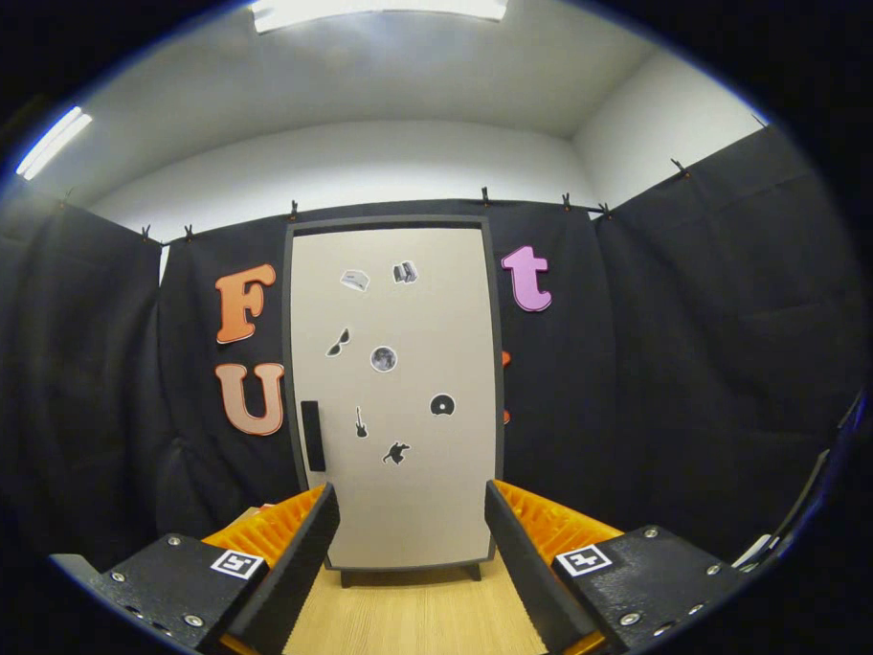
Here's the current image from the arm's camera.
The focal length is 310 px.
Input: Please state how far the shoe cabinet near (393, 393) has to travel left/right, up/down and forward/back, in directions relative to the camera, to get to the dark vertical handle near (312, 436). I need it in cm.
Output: 13.1 cm left, then 8.0 cm down, then 2.7 cm back
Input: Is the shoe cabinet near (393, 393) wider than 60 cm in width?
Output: no
